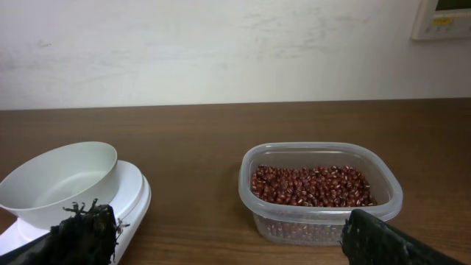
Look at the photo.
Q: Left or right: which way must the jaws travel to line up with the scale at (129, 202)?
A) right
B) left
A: B)
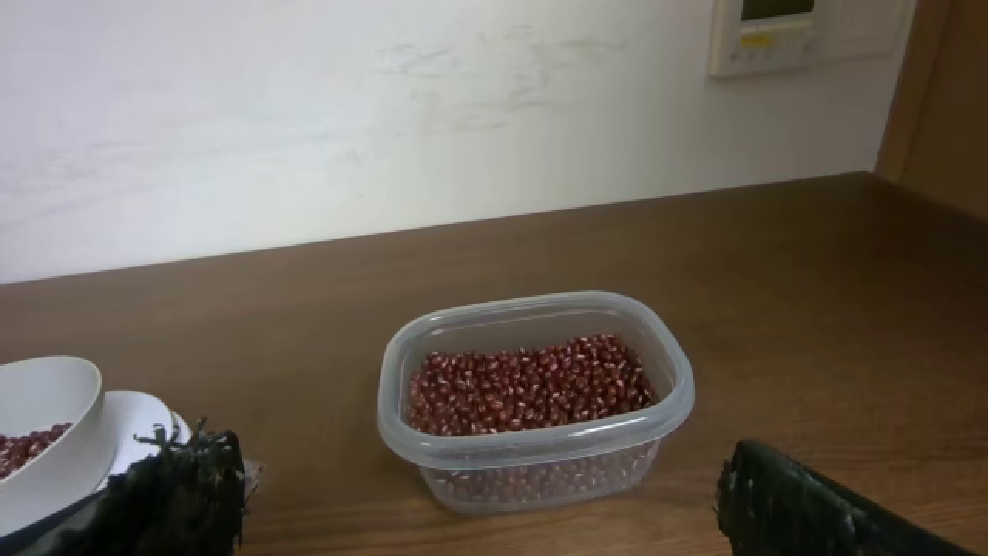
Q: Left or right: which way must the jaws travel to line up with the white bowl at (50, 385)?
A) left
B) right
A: A)
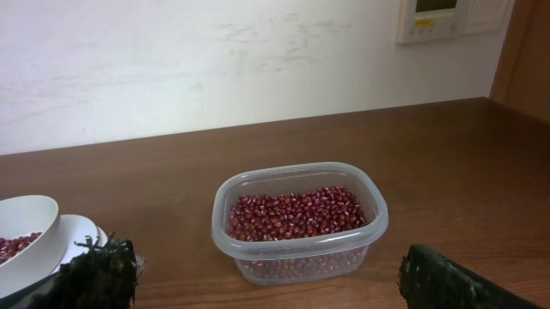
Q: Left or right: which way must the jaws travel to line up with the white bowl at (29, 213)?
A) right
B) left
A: B)
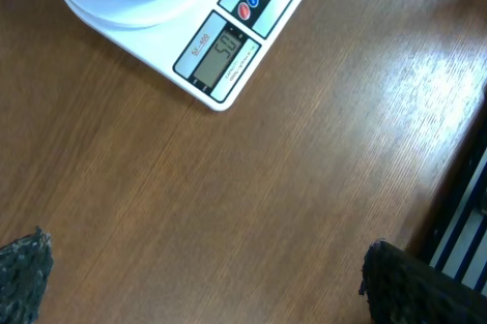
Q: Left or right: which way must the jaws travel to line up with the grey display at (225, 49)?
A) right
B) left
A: A)
